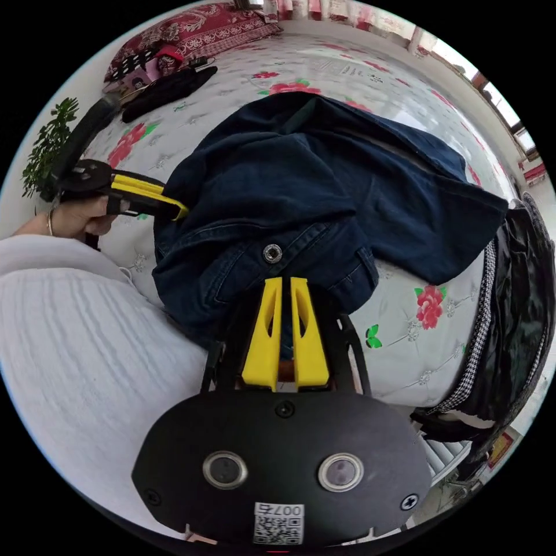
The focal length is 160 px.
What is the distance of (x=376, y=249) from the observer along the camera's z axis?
0.253 meters

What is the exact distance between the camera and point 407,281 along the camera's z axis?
0.854 ft

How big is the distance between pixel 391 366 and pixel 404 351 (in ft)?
0.133

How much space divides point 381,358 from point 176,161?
25.03 inches

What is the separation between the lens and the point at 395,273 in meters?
0.262

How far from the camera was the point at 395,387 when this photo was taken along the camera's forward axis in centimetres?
25.9

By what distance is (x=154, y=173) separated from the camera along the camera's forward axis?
28.8 cm

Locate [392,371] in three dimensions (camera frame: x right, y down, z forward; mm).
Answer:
(230, 179, 255)

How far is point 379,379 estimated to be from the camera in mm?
256

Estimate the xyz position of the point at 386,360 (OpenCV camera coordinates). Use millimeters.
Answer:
(206, 149, 254)

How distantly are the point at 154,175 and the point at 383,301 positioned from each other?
0.608 meters

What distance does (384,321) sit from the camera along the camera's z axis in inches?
10.20

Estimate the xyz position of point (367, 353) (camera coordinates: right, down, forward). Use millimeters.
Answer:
(160, 127, 254)

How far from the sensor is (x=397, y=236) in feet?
0.822

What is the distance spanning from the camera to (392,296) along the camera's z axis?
0.856ft
